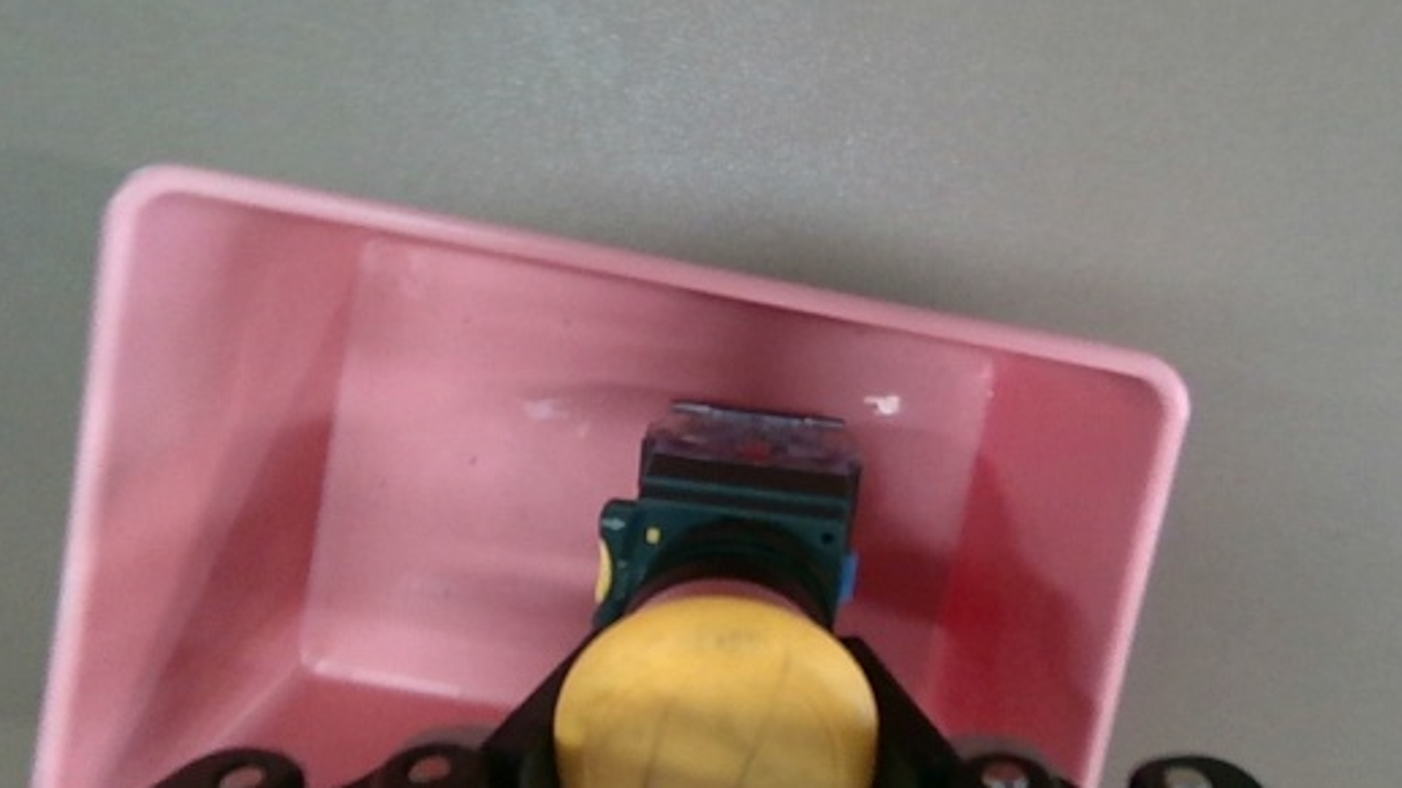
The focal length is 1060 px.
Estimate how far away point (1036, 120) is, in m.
0.210
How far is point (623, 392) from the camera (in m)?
0.208
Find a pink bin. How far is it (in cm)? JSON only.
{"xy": [368, 417], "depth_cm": 20.4}
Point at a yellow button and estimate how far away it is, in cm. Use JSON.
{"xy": [718, 721], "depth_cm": 12.3}
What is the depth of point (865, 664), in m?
0.142
